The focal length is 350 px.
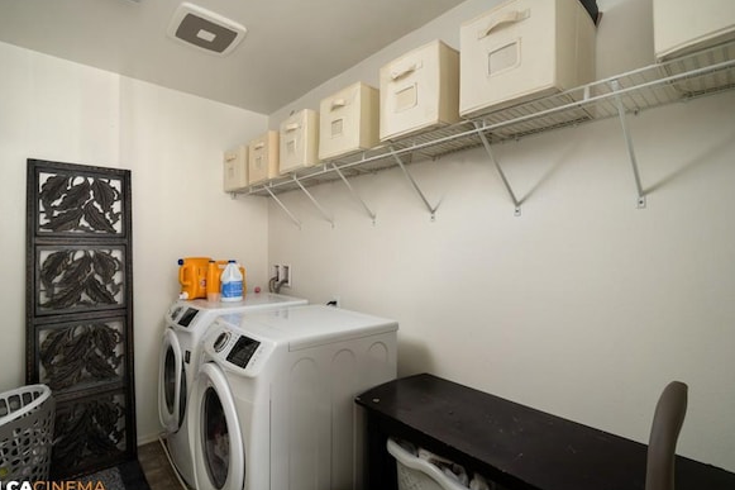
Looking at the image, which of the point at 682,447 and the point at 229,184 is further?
the point at 229,184

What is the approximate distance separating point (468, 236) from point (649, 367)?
32.1 inches

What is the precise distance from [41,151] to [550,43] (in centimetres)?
281

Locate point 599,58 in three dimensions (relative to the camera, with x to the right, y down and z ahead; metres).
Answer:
(0.86, -0.69, 1.32)

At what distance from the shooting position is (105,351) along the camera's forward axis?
226cm

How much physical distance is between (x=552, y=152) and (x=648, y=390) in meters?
0.92

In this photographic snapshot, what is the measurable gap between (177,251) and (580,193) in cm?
265

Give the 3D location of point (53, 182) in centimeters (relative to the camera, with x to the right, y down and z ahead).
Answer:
(-197, -39, 214)

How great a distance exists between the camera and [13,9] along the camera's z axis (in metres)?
1.75

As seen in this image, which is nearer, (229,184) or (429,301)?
(429,301)

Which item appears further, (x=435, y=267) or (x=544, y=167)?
(x=435, y=267)

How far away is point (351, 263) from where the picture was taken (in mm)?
2321

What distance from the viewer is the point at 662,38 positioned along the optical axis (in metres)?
0.90

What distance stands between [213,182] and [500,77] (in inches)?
96.0

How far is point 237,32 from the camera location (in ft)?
6.34

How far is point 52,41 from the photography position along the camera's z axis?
2.02 m

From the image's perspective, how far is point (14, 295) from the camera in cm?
205

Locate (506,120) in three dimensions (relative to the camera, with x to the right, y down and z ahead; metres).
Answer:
(0.52, -0.46, 1.32)

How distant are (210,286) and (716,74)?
2676 mm

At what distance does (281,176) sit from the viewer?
2243mm

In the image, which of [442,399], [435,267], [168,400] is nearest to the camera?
[442,399]

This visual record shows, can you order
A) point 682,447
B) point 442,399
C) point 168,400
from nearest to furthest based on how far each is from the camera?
point 682,447 < point 442,399 < point 168,400

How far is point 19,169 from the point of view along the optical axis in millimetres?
2078
